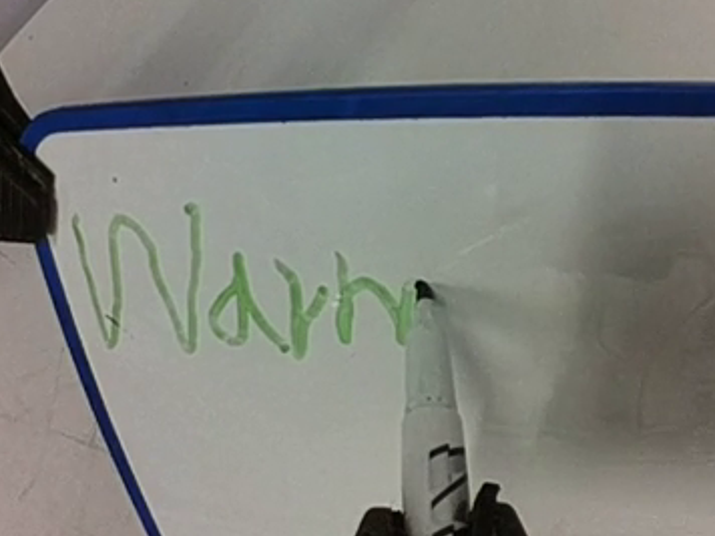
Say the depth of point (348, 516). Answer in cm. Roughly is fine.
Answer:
About 18 cm
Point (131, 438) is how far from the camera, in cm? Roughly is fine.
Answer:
About 20 cm
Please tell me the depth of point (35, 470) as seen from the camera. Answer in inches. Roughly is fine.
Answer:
About 14 in
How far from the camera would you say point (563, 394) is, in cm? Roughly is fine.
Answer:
About 14 cm
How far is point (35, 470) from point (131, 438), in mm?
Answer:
About 189 mm
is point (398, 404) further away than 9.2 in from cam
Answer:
No
